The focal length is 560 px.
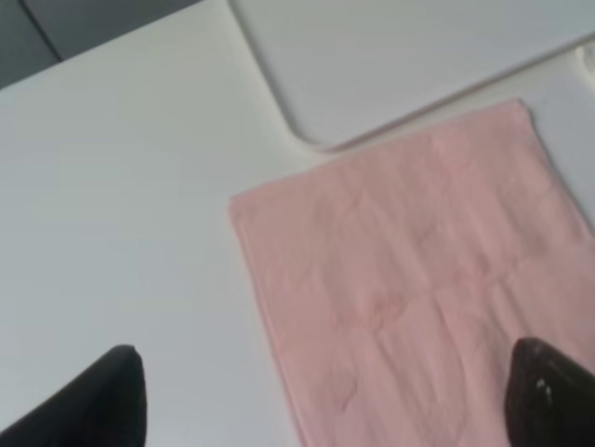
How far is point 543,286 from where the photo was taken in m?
0.381

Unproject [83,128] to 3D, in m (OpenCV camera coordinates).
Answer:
(-0.180, -0.078, 0.482)

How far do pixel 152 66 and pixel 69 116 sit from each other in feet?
0.275

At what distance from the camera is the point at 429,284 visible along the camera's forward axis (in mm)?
385

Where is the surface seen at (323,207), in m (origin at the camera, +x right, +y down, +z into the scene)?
(0.021, -0.010, 0.423)

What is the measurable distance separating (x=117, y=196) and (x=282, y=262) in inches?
5.76

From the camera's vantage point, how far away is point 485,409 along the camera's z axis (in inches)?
13.80

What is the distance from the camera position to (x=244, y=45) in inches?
19.66

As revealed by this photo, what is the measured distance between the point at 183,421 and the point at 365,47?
0.330 m

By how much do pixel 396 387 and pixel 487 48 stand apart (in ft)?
0.953

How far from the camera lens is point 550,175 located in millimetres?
417

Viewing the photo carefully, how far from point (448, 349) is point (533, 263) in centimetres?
8.6

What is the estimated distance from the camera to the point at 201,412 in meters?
0.373

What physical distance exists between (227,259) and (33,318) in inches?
5.71

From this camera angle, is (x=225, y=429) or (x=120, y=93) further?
(x=120, y=93)

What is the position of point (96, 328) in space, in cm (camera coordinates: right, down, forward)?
(-14.2, 7.6, 40.5)

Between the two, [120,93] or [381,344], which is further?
[120,93]

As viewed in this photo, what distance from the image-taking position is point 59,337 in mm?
405

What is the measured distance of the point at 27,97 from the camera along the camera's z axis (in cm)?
50.3

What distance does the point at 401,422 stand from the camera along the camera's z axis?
1.153ft
